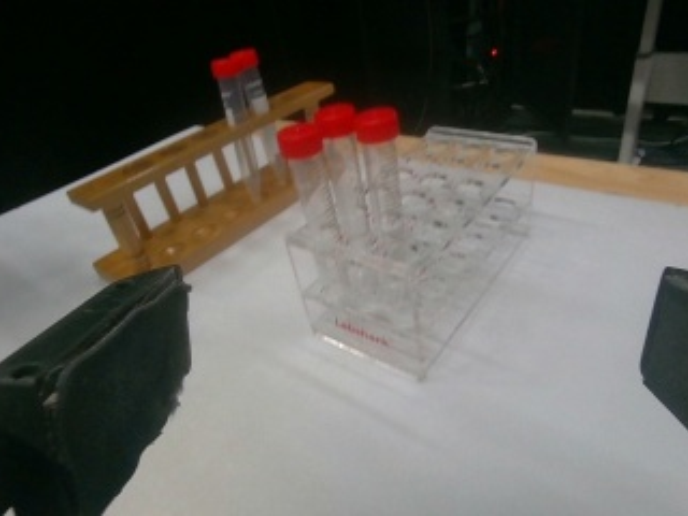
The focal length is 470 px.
How much distance separates the camera from the point at <596, 486>? A rough figure will do. Tell me briefly. -> 19 cm.
Please report the distance between the lens and the point at <669, 63>. A rough figure will do. Tell me briefly. -> The camera is 134 cm from the point at <669, 63>.
Between the point at <400, 299> and the point at <252, 151>, what's closest to the camera? Tell me briefly. -> I'd say the point at <400, 299>.
In this picture, how far from the camera is the point at <527, 254>? A rough figure will do. Tell me briefly. -> Its depth is about 32 cm.
Compared with the point at <615, 35>, is the point at <351, 151> farther from the camera? (Y/N) -> N.
